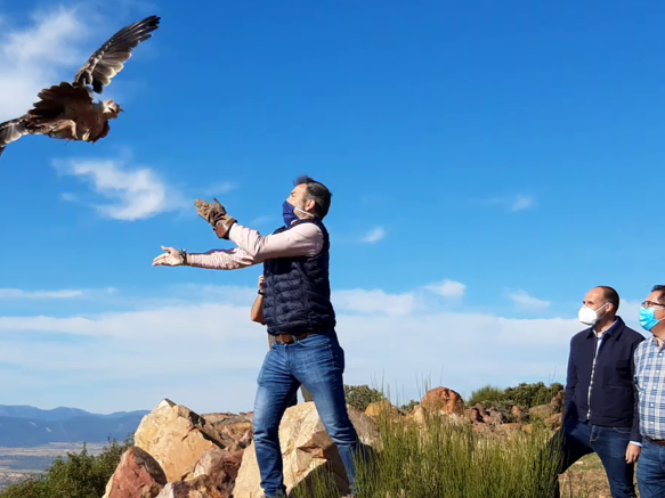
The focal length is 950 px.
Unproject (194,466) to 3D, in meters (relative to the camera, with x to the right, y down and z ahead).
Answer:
(-1.23, 1.94, 8.30)

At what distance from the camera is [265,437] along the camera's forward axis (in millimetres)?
6177

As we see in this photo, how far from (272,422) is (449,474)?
152cm

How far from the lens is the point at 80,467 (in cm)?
977

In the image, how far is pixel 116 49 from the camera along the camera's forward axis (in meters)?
6.33

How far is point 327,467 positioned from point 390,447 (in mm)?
1828

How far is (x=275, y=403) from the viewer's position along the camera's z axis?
613 centimetres

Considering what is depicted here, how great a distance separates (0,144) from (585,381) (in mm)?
4351

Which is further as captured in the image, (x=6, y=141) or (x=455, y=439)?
(x=6, y=141)

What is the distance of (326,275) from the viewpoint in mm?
6067

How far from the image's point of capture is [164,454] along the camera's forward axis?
8.65m

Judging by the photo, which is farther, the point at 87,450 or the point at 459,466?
the point at 87,450

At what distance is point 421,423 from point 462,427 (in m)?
0.33

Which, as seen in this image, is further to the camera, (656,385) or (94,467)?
(94,467)

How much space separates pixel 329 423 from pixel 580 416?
1956 mm

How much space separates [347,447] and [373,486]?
701 millimetres

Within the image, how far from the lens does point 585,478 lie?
11449 millimetres

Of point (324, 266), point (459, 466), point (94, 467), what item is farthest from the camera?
point (94, 467)

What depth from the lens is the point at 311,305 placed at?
5.96 m

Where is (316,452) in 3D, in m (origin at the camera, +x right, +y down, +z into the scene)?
(-0.12, 1.53, 7.08)

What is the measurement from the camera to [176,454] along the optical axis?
859 centimetres

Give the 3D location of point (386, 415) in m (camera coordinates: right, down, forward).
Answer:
(0.30, 0.96, 5.50)

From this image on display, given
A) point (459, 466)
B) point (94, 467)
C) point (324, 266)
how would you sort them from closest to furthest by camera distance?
point (459, 466) < point (324, 266) < point (94, 467)
